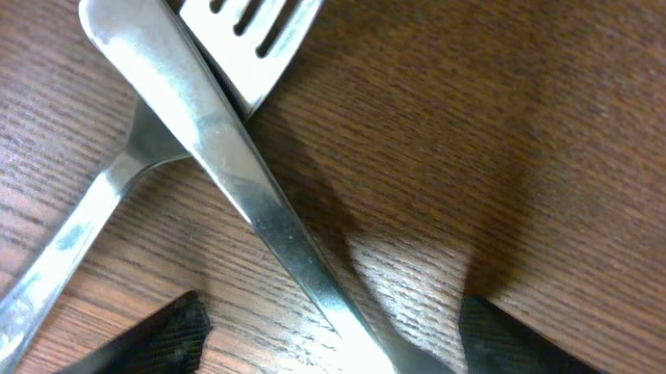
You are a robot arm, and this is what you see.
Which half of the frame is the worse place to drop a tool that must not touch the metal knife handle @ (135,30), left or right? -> left
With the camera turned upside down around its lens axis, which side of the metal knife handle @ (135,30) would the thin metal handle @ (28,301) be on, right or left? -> right
